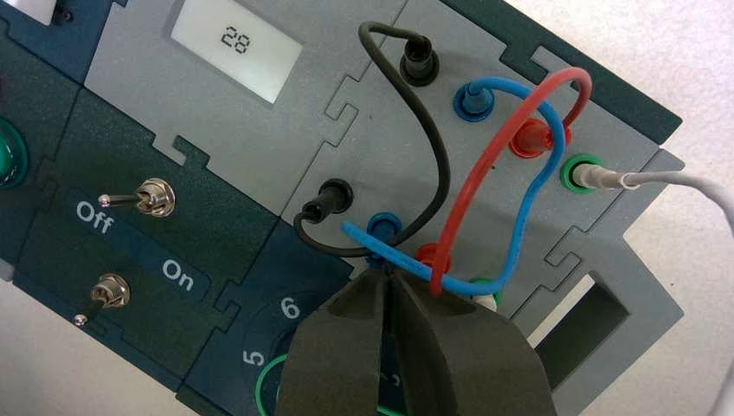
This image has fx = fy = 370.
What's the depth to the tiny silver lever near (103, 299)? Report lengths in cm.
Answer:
17 cm
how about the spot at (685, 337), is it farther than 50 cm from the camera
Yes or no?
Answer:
no
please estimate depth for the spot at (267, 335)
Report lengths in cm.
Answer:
17 cm
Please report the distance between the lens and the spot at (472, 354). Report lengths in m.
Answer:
0.07 m
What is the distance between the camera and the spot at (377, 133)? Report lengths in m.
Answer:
0.14 m
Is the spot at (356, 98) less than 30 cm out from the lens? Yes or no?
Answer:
yes
